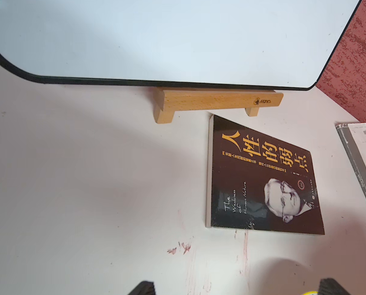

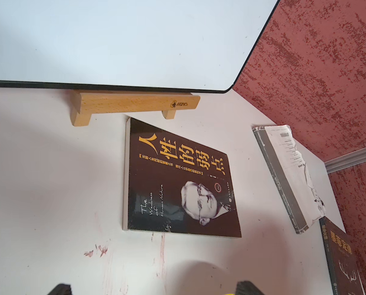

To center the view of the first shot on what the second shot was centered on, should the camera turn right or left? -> Right
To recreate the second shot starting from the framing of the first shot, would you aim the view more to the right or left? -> Right
